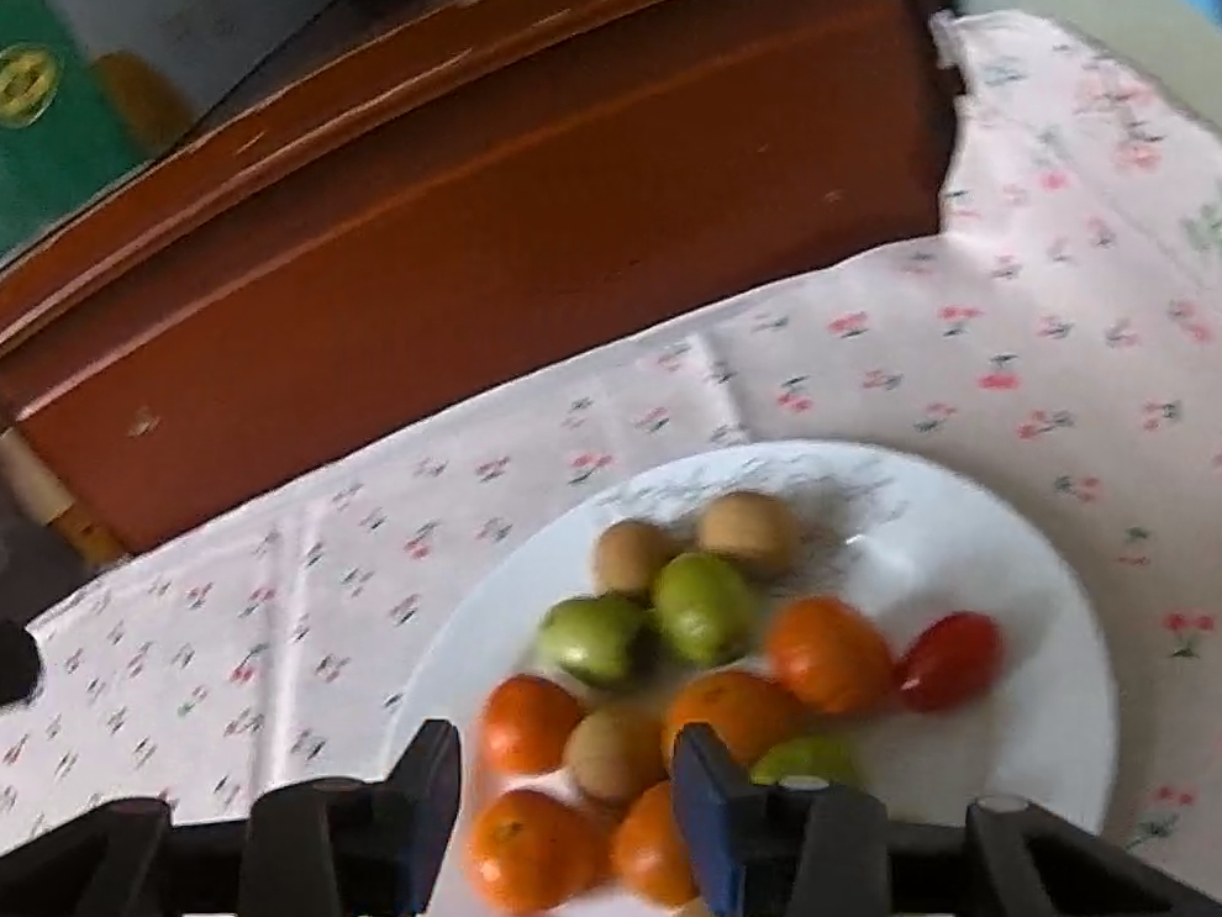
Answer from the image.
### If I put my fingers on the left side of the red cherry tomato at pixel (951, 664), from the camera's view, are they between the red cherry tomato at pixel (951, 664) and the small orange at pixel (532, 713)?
yes

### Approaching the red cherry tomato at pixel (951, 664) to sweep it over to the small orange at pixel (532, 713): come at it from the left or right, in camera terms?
right

